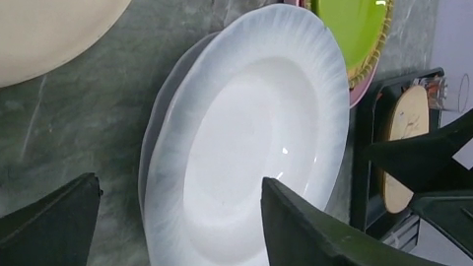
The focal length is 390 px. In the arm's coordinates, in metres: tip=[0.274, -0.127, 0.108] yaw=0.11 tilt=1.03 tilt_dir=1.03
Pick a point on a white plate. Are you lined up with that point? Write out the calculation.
White plate: at (258, 110)
Where the gripper would land if it went straight down: (59, 152)
Error right in the image: about 0.139 m
Error up in the image: about 0.020 m
Image right, in the arm's axes = (cos(yaw), sin(yaw)) = (cos(0.11), sin(0.11)) = (0.994, 0.110)
Image up, in the arm's axes = (-sin(yaw), cos(yaw)) = (-0.110, 0.994)
Move = error right * image right + error up * image up = 0.139 * (0.994, 0.110) + 0.020 * (-0.110, 0.994) = (0.136, 0.035) m
New position = tip + move = (0.274, -0.127) + (0.136, 0.035) = (0.410, -0.092) m
Distance to move = sqrt(0.136^2 + 0.035^2) = 0.140 m
Lined up (within 0.02 m)? 0.140 >= 0.02, so no
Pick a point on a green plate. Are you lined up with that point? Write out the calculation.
Green plate: at (350, 0)
Where the gripper would land if it went straight down: (59, 152)
Error right in the image: about 0.296 m
Error up in the image: about 0.126 m
Image right, in the arm's axes = (cos(yaw), sin(yaw)) = (cos(0.11), sin(0.11)) = (0.994, 0.110)
Image up, in the arm's axes = (-sin(yaw), cos(yaw)) = (-0.110, 0.994)
Move = error right * image right + error up * image up = 0.296 * (0.994, 0.110) + 0.126 * (-0.110, 0.994) = (0.280, 0.158) m
New position = tip + move = (0.274, -0.127) + (0.280, 0.158) = (0.554, 0.031) m
Distance to move = sqrt(0.280^2 + 0.158^2) = 0.322 m
Lined up (within 0.02 m)? 0.322 >= 0.02, so no
